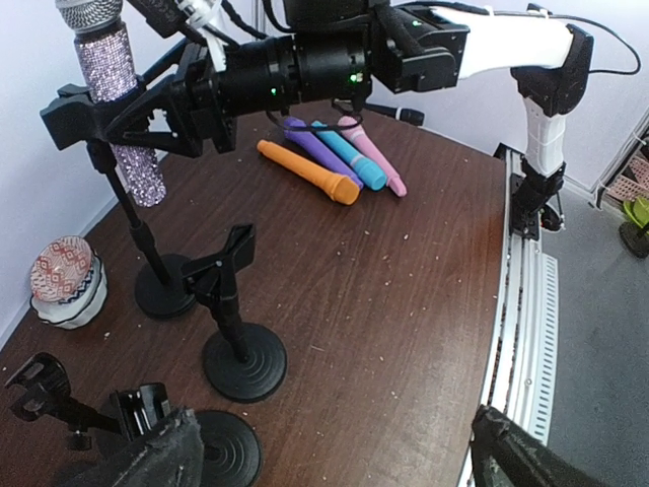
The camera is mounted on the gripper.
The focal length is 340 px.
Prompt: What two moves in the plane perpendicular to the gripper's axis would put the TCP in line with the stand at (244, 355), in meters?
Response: 0.110m left / 0.184m down

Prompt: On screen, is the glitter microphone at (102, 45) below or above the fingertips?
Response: above

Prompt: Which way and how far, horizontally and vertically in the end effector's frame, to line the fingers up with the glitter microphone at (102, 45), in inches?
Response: 6.3in left / 5.8in up

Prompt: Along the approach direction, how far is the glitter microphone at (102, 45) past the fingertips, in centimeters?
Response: 14.6cm

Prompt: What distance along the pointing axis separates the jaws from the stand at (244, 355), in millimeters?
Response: 240mm

